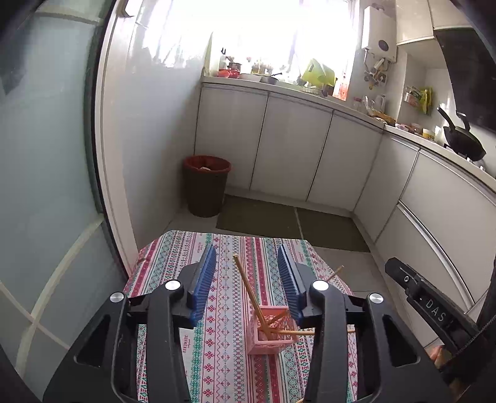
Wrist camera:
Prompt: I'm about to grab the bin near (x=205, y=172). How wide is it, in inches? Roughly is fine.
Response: Approximately 9 in.

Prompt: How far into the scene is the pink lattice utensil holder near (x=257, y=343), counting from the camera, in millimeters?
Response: Roughly 241 mm.

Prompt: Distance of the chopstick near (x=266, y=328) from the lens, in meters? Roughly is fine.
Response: Approximately 0.29 m.

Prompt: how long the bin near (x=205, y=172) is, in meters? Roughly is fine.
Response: My estimate is 0.37 m.

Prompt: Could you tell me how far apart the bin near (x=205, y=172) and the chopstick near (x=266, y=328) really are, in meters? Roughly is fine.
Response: I get 0.79 m.

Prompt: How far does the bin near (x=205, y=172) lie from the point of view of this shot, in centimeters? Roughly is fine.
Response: That's 94 cm.

